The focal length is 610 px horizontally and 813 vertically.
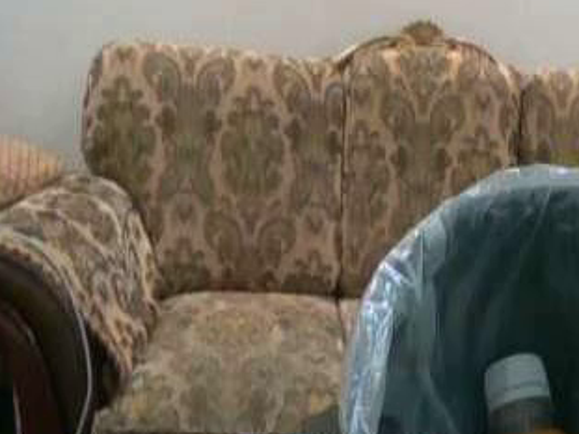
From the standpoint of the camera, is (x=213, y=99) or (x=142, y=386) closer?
(x=142, y=386)

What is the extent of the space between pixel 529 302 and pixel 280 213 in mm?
1429

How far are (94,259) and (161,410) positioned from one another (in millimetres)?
330

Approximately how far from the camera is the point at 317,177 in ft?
5.723

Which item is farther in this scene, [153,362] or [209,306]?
[209,306]

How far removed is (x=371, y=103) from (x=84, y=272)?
0.882 metres

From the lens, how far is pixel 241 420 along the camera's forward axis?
1.196 meters

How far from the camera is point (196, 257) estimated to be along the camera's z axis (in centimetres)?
170.3

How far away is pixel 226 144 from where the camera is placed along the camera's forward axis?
1.732 metres

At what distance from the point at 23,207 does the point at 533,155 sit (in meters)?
1.293

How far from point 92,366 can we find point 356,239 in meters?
0.796

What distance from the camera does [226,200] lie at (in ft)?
5.646

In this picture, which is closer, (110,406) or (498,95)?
(110,406)

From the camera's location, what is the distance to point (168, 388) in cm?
123.7

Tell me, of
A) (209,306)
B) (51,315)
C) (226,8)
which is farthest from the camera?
(226,8)

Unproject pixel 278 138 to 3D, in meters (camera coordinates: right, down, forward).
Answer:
(-0.030, -0.168, 1.743)

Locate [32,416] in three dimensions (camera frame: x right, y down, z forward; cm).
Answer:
(-50.2, 29.3, 120.2)

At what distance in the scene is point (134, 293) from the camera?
150.5cm

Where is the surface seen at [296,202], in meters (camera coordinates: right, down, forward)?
(0.023, -0.032, 1.733)

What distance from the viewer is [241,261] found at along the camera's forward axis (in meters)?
1.709

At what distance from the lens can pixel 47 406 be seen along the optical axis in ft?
3.935

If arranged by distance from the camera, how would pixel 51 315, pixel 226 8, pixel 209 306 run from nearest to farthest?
pixel 51 315 → pixel 209 306 → pixel 226 8

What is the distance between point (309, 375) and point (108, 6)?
1210mm
